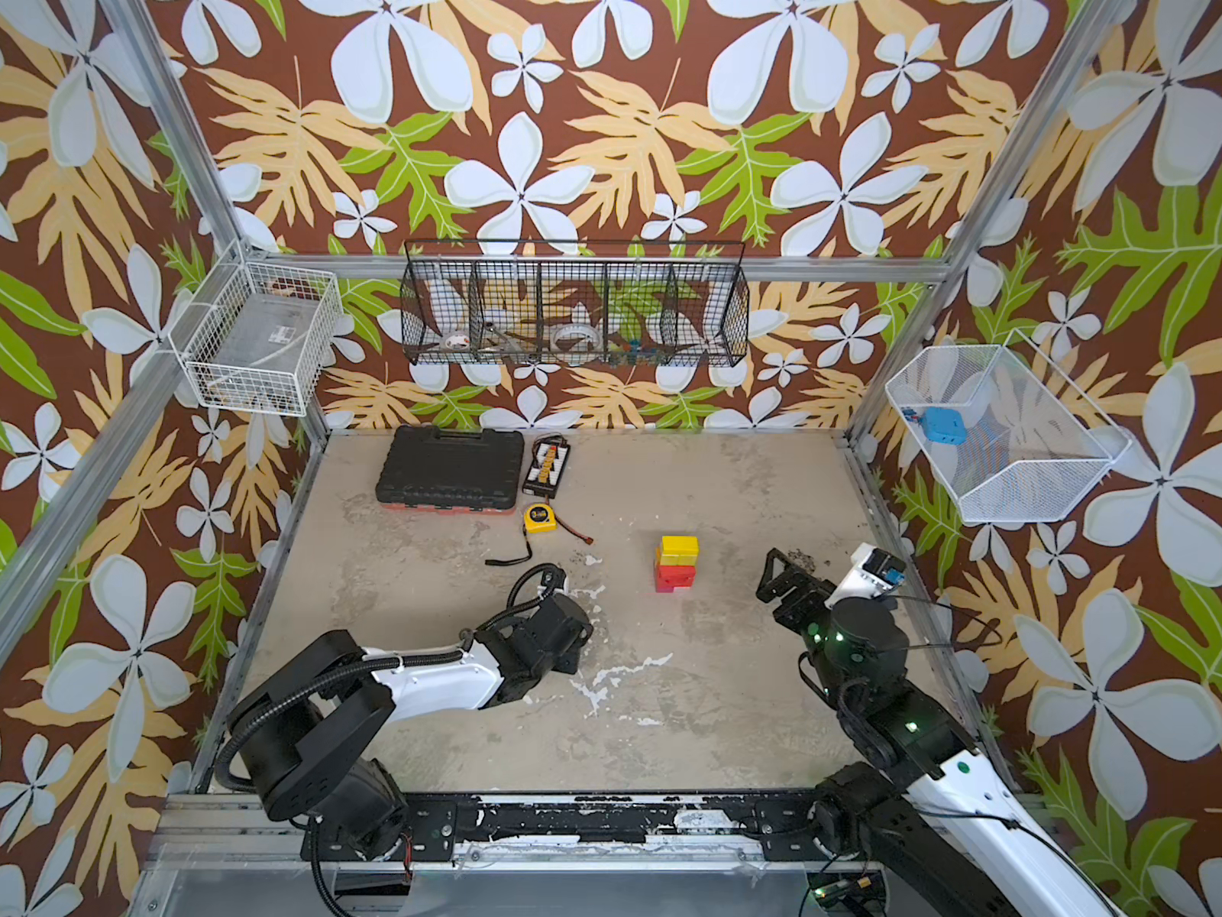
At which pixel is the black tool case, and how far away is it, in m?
(434, 469), 1.105 m
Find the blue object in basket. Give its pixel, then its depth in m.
(941, 423), 0.878 m
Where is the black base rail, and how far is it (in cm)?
(431, 827), 75.5 cm
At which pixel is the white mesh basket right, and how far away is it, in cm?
(1011, 439), 83.0 cm
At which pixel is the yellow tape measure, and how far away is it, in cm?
(541, 518), 106.1 cm
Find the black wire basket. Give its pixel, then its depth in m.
(541, 301), 0.986 m
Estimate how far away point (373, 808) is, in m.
0.614
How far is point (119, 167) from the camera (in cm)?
69.8
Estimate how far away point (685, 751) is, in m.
0.828
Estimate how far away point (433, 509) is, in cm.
106.7
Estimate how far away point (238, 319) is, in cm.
89.8
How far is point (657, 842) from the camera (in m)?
0.748
